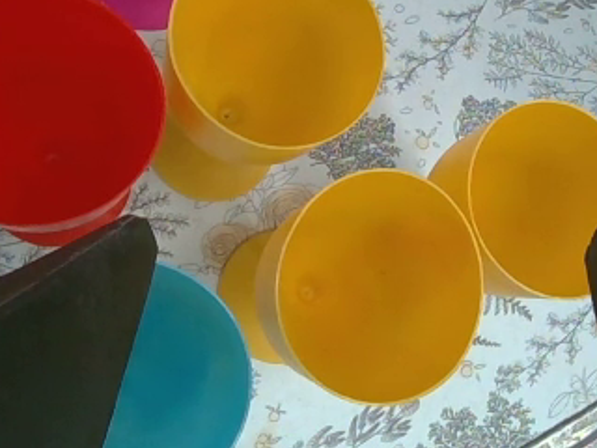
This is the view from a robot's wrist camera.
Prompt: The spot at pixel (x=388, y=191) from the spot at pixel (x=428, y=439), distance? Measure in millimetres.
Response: 206 millimetres

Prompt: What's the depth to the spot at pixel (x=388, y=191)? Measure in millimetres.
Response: 288 millimetres

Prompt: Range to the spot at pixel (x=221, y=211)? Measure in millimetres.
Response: 421 millimetres

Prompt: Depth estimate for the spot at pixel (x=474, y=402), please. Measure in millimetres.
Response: 444 millimetres

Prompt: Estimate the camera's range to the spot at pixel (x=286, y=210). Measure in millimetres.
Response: 430 millimetres

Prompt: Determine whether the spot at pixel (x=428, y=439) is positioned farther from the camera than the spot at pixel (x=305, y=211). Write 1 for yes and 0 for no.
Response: 1

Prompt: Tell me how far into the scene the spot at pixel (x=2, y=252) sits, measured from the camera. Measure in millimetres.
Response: 393 millimetres

